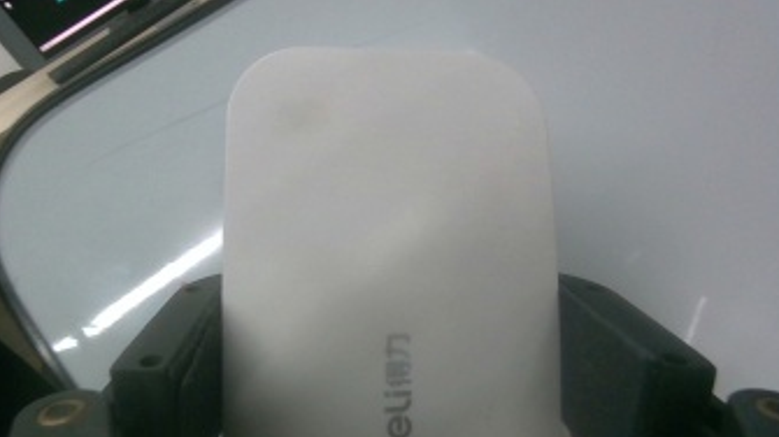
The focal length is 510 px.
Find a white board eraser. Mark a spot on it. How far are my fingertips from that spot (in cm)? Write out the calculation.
Where the fingertips would meet: at (382, 310), depth ≈ 11.4 cm
White board eraser: at (391, 277), depth ≈ 8.9 cm
Ahead = object depth − fingertip depth = 8.9 − 11.4 = -2.5 cm
Right of the fingertips ≈ 0.0 cm
Down from the fingertips ≈ -0.7 cm
Straight-line distance = √(ahead² + right² + down²) = √((-2.5)² + 0.0² + (-0.7)²) = 2.6 cm
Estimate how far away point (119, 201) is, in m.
0.118
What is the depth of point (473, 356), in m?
0.088
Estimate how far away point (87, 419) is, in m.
0.064
